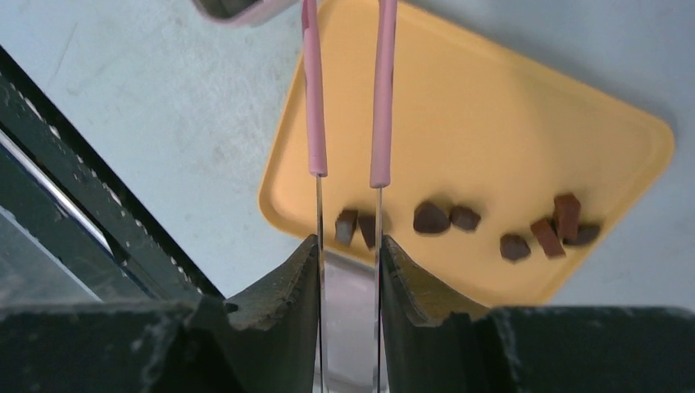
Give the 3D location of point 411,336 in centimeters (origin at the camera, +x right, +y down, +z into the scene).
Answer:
(1.1, 2.5, 6.4)

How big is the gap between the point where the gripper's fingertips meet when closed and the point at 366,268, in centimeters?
22.7

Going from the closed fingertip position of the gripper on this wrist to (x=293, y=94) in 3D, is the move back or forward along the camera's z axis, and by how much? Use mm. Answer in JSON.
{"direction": "forward", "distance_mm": 140}

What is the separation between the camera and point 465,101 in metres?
0.286

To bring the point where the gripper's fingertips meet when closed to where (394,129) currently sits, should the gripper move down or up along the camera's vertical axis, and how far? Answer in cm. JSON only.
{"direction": "up", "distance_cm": 7.5}

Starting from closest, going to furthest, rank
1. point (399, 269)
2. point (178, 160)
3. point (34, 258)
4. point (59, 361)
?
point (59, 361), point (399, 269), point (178, 160), point (34, 258)

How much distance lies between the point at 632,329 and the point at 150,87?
1.155 feet

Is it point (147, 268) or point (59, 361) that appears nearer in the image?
point (59, 361)

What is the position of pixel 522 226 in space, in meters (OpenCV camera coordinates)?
(0.163, 0.028, 0.333)

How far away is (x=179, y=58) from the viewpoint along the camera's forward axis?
0.290 m

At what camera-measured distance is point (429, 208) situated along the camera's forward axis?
313mm

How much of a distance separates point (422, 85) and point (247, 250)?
0.788ft

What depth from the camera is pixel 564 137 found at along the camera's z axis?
0.960 ft

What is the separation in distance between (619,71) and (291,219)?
301 millimetres

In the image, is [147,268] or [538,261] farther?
[147,268]

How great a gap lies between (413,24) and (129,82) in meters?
0.243

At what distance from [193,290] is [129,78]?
0.233 metres

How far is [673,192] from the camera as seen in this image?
30.8 cm

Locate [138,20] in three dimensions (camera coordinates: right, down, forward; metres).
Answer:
(-0.170, -0.141, 0.279)

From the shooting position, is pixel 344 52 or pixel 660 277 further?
pixel 660 277

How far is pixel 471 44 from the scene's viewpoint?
26.5 centimetres

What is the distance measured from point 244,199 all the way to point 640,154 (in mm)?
353

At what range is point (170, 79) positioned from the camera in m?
0.298

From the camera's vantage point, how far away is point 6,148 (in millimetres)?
336

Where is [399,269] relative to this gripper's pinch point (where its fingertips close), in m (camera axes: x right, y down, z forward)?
(0.015, 0.003, -0.049)

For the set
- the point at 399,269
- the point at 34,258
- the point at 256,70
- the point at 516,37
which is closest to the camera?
the point at 399,269

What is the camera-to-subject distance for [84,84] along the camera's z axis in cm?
30.5
